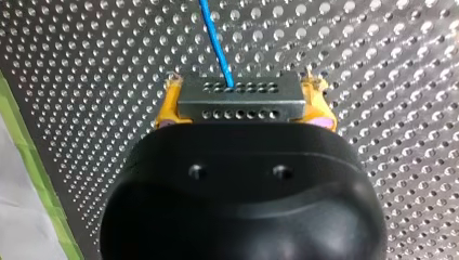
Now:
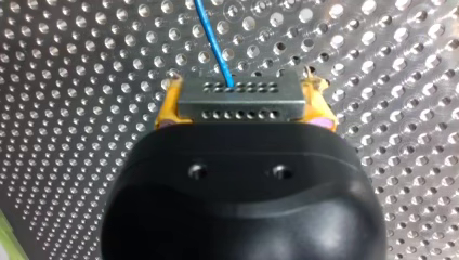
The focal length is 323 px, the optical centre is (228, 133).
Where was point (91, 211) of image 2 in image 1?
hidden
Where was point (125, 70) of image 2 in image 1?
hidden
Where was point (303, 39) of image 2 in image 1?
hidden
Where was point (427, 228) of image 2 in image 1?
[425, 223]
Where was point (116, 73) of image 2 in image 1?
hidden
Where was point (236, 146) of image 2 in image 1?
on the gripper
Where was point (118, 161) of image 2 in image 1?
hidden
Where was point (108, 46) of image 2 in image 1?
hidden
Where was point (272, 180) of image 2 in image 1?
on the gripper
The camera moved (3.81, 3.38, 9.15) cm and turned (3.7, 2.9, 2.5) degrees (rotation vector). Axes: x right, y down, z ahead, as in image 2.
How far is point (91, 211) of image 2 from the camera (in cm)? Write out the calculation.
In image 1: hidden, so can't triangulate
Estimated depth ≈ 40.1 cm
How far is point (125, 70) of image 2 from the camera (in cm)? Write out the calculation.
In image 1: hidden, so can't triangulate
Estimated depth ≈ 28.3 cm
